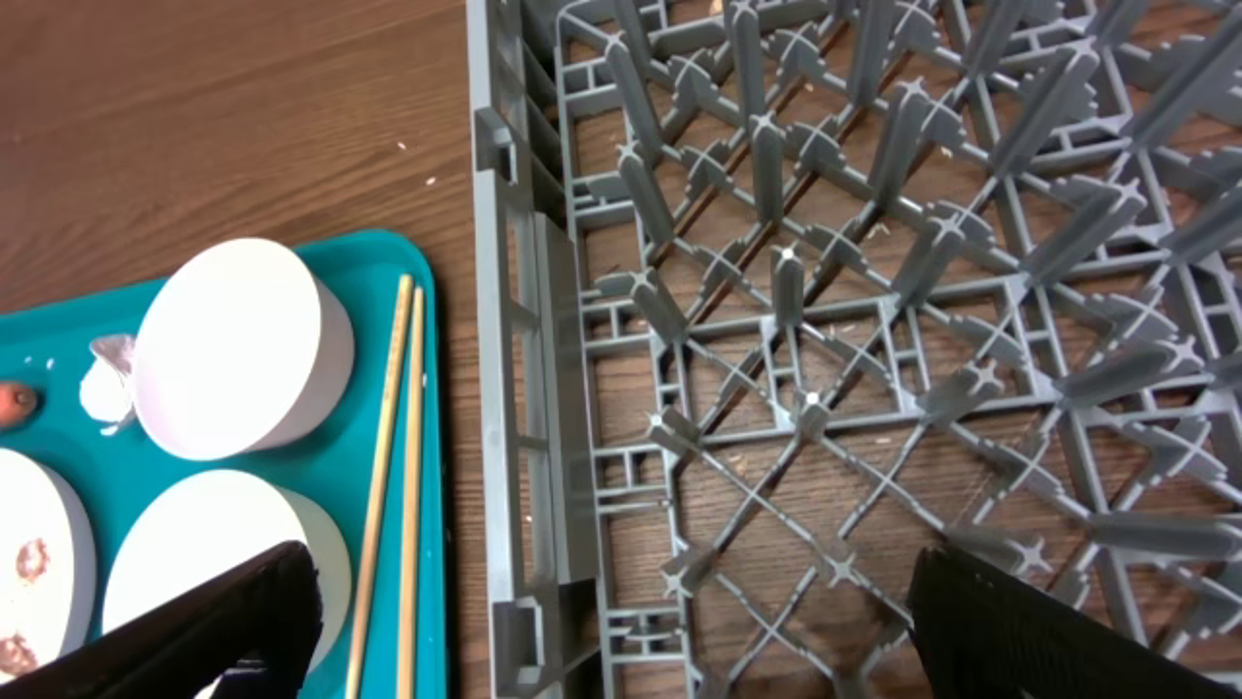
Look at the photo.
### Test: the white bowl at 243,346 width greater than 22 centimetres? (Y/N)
N

